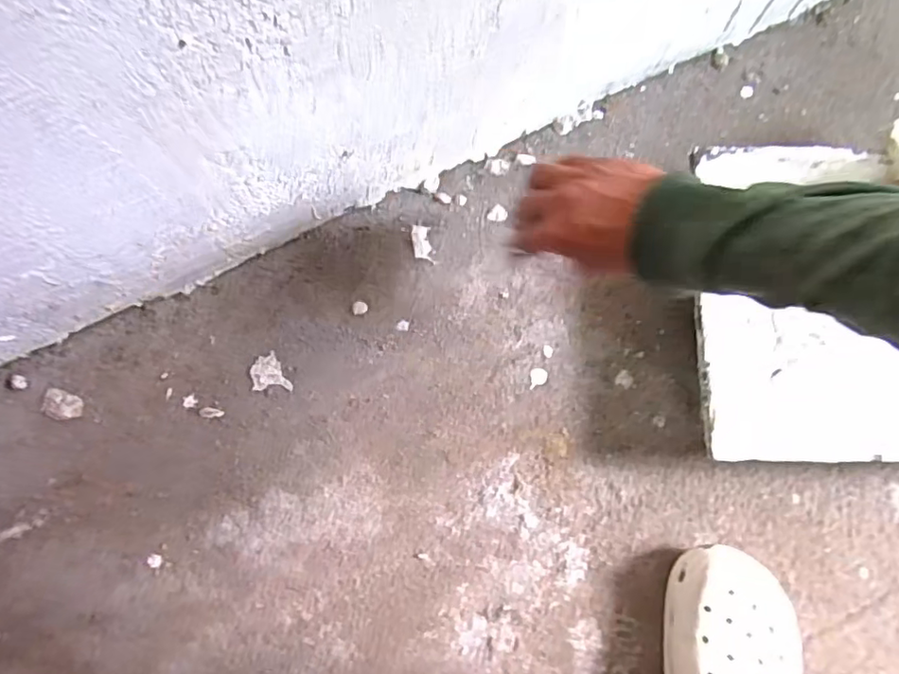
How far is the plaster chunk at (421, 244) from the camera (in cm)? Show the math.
Endpoints: (418, 225), (425, 261)
Real size ≈ 3.8 cm
Size in the image = √((425 − 418)² + (261 − 225)²) = 37 px
Focal length ≈ 580 px
Distance from the camera = focal length × real size / size in the image = 580 × 3.8 / 37 = 59.6 cm
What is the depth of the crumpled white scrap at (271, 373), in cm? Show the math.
Endpoints: (251, 386), (293, 386)
Real size ≈ 4.2 cm
Size in the image = 293 − 251 = 42 px
Distance from the camera = focal length × real size / size in the image = 580 × 4.2 / 42 = 58.0 cm
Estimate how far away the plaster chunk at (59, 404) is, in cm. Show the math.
Endpoints: (41, 404), (84, 404)
Real size ≈ 4.2 cm
Size in the image = 84 − 41 = 43 px
Distance from the camera = focal length × real size / size in the image = 580 × 4.2 / 43 = 56.7 cm
